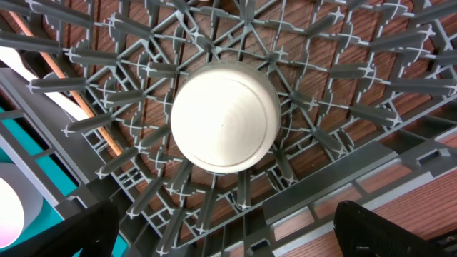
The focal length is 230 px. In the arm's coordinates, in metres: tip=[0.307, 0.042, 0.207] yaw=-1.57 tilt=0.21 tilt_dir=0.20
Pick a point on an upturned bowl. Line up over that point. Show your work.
Upturned bowl: pixel (225, 118)
Going straight down, the gripper lands at: (232, 139)
Gap right in the picture ≈ -0.006 m
Gap up in the picture ≈ 0.019 m
Picture right, in the arm's axes = (cos(yaw), sin(yaw)) = (cos(-1.57), sin(-1.57)) = (0.001, -1.000)
Picture up, in the arm's axes = (-sin(yaw), cos(yaw)) = (1.000, 0.001)
Move = gap right * picture right + gap up * picture up = -0.006 * (0.001, -1.000) + 0.019 * (1.000, 0.001) = (0.019, 0.006) m
Goal = tip + move = (0.307, 0.042) + (0.019, 0.006) = (0.326, 0.048) m
Distance to move = sqrt(0.019^2 + 0.006^2) = 0.01992 m
Lined up before moving (within 0.02 m)? 0.01992 < 0.02, so yes
